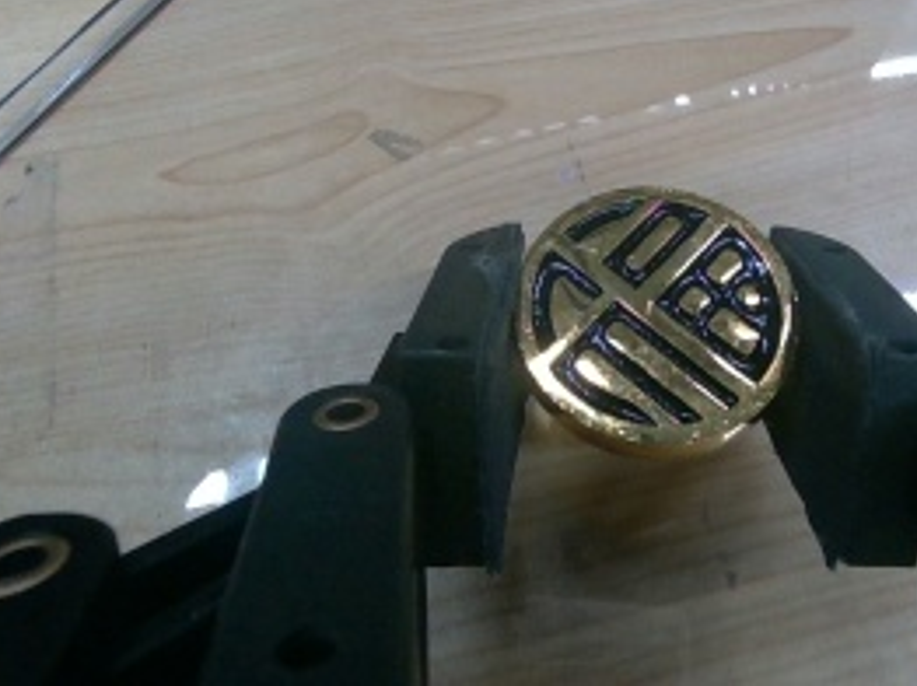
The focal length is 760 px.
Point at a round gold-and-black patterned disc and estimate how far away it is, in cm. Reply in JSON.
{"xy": [659, 295], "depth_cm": 8.9}
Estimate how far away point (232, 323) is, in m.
0.12
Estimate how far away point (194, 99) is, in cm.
14.4
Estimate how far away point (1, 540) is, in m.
0.06
